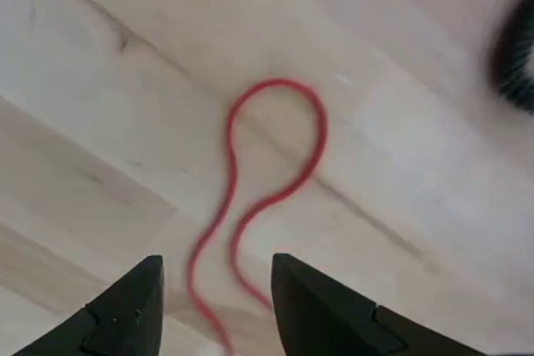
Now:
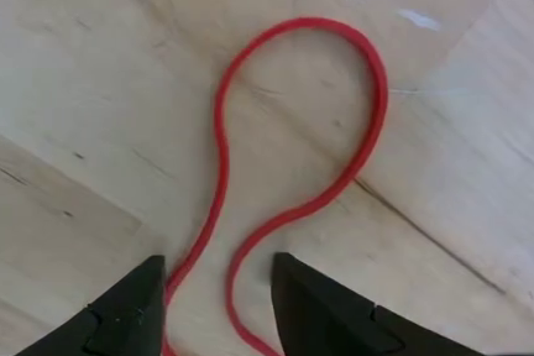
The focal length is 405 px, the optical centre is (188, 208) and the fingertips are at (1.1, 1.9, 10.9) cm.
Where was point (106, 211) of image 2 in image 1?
[154, 201]
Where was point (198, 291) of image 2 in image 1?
[213, 254]
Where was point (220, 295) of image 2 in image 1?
[227, 258]
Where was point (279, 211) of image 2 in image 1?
[264, 198]
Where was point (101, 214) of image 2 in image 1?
[150, 203]
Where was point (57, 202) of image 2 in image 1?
[120, 195]
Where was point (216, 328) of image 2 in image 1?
[225, 282]
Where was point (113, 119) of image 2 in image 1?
[160, 140]
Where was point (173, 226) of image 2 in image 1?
[198, 210]
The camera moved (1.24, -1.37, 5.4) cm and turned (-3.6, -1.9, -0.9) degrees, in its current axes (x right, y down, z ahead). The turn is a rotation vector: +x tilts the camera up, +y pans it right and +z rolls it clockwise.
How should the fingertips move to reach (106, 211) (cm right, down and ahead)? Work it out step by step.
Same point in image 1: (154, 201)
Lens distortion: small
Corrected for the turn = (154, 201) rotated by (3.6, 1.9, 0.9) degrees = (168, 175)
Shift in x = 168 - 106 = 62 px
Pixels from centre = 168 - 188 = -20 px
Depth = (focal length * move right - pixels from centre * move ahead) / shift = (405 * 1.24 - (-20) * 5.4) / 62 = (502.2 - (-108)) / 62 = 610.2 / 62 = 9.8 cm
Right of the camera = (x - centre x) * depth / focal length = (106 - 188) * 9.8 / 405 = -2.0 cm
Down from the camera = (y - centre y) * depth / focal length = (211 - 208) * 9.8 / 405 = 0.1 cm
From the fingertips = (right, down, depth) - fingertips = (-2.0, 0.1, 9.8) - (1.1, 1.9, 10.9) = (-3.1, -1.8, -1.1) cm
Between the fingers? no
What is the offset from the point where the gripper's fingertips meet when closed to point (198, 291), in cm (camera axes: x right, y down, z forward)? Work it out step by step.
Same point in image 1: (213, 254)
Lens distortion: small
Corrected for the turn = (213, 254) rotated by (3.6, 1.9, 0.9) degrees = (226, 229)
Shift in y = 229 - 291 = -62 px
Pixels from centre = 229 - 208 = 21 px
Depth = (focal length * move down - pixels from centre * move ahead) / shift = (405 * (-1.37) - 21 * 5.4) / (-62) = (-554.85 - 113.4) / (-62) = -668.25 / (-62) = 10.8 cm
Right of the camera = (x - centre x) * depth / focal length = (198 - 188) * 10.8 / 405 = 0.3 cm
Down from the camera = (y - centre y) * depth / focal length = (291 - 208) * 10.8 / 405 = 2.2 cm
From the fingertips = (right, down, depth) - fingertips = (0.3, 2.2, 10.8) - (1.1, 1.9, 10.9) = (-0.8, 0.3, -0.1) cm
Between the fingers? yes
